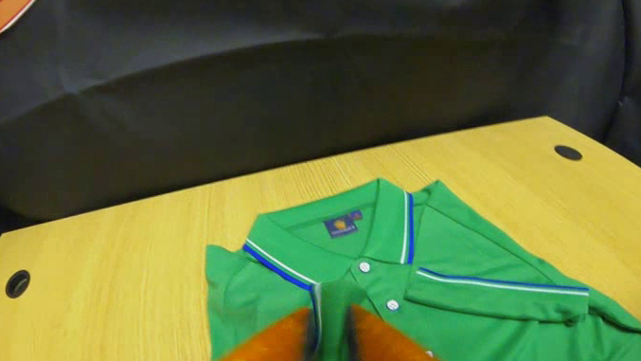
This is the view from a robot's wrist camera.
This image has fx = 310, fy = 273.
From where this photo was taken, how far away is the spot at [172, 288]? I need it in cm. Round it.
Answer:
22 centimeters
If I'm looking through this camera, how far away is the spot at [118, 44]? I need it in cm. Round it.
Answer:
24 centimeters
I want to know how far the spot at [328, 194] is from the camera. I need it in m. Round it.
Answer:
0.32 meters
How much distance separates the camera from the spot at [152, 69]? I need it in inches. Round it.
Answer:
10 inches
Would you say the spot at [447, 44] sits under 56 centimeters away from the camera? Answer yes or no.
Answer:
Yes
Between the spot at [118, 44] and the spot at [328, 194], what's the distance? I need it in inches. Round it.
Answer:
12 inches
